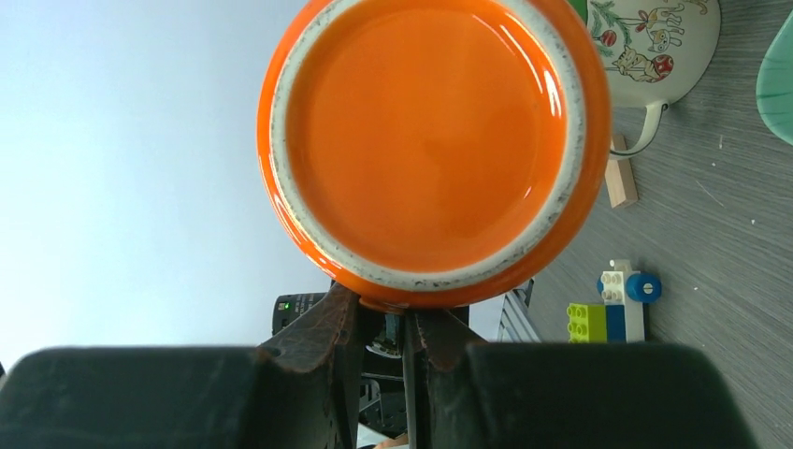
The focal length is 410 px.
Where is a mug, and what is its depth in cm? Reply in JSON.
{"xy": [433, 133], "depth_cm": 9.1}
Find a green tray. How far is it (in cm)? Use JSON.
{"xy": [771, 91], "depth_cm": 25.8}
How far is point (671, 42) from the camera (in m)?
0.309
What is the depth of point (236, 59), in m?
0.553
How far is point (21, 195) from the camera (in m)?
0.595
